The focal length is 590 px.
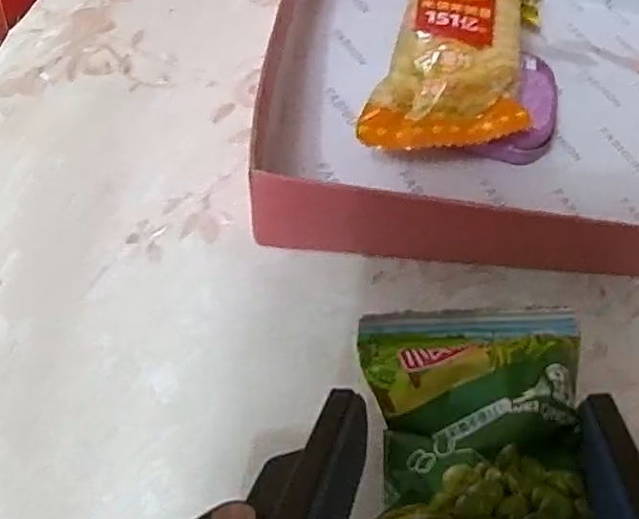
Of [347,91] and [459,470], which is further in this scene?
[347,91]

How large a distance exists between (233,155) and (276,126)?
17 mm

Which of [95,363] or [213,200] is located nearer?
[95,363]

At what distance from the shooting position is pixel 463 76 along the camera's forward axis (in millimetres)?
165

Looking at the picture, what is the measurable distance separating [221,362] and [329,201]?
5.1 centimetres

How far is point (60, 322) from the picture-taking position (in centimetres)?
15.5

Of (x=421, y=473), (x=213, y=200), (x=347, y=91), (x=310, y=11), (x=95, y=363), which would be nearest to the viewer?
(x=421, y=473)

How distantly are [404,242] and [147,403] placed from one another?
3.27 inches

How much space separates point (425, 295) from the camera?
0.541 feet

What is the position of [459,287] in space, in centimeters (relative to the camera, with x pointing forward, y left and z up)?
(16.6, -4.1, -0.8)

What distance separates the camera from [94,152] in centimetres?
18.7

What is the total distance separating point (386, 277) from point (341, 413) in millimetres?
64

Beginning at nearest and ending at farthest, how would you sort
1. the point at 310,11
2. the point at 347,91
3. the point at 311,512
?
1. the point at 311,512
2. the point at 347,91
3. the point at 310,11

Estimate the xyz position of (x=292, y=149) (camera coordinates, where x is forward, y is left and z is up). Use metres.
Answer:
(0.189, 0.009, 0.036)

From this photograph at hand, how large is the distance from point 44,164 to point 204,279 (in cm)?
7.5

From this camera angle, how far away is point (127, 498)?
132 mm

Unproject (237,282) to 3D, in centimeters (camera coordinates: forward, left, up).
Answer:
(16.5, 2.3, -0.7)

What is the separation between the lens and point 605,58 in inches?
9.01

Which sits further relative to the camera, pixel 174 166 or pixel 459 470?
pixel 174 166

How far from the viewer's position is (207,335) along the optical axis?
156mm

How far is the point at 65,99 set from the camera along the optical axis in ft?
0.650

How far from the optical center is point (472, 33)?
0.168m

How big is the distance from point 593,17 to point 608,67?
4.0cm
